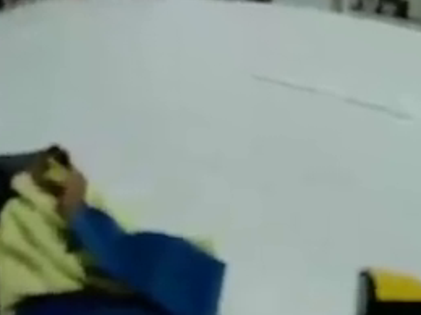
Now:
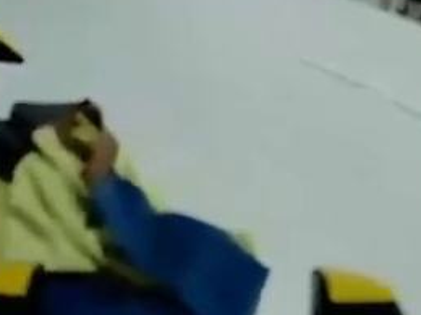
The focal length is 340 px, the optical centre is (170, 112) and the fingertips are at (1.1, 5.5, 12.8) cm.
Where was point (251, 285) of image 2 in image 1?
[212, 279]
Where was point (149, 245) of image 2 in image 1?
[122, 260]
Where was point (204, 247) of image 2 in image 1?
[169, 255]
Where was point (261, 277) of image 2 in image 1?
[220, 271]
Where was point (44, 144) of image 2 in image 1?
[22, 188]
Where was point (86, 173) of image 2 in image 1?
[60, 207]
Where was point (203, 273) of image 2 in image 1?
[170, 276]
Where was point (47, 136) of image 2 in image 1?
[24, 181]
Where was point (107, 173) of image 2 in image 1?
[79, 205]
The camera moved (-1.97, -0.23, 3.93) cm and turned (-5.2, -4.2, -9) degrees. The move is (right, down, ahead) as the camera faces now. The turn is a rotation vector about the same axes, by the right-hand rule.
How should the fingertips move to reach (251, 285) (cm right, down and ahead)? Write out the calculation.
Same point in image 1: (212, 279)
Lens distortion: too large to triangulate
Estimated depth ≈ 17.3 cm
Right of the camera ≈ 4.6 cm
Down from the camera ≈ 9.9 cm
From the fingertips = (right, down, depth) - fingertips = (4.6, 9.9, 17.3) - (1.1, 5.5, 12.8) = (3.5, 4.4, 4.5) cm
If I closed now, would that point be between the fingertips? no
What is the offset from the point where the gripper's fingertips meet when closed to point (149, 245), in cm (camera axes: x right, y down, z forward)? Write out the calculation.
Same point in image 1: (122, 260)
Lens distortion: too large to triangulate
Estimated depth ≈ 19.8 cm
Right of the camera ≈ -1.3 cm
Down from the camera ≈ 8.2 cm
From the fingertips = (right, down, depth) - fingertips = (-1.3, 8.2, 19.8) - (1.1, 5.5, 12.8) = (-2.4, 2.7, 7.0) cm
If I closed now, would that point be between the fingertips? no
